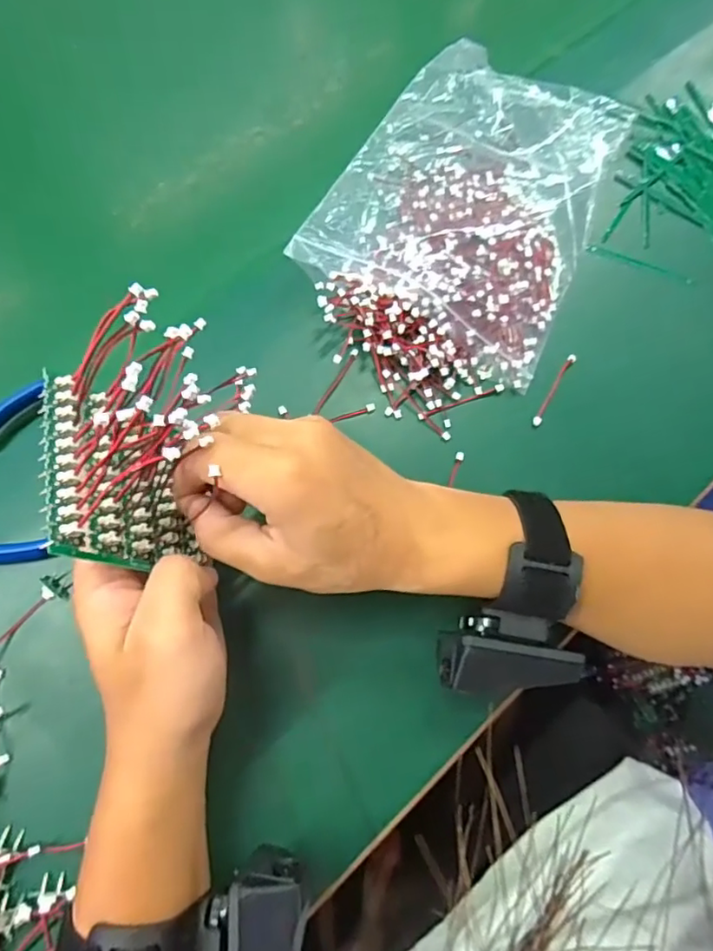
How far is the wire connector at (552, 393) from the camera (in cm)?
36.6
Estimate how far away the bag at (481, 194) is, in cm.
38.8
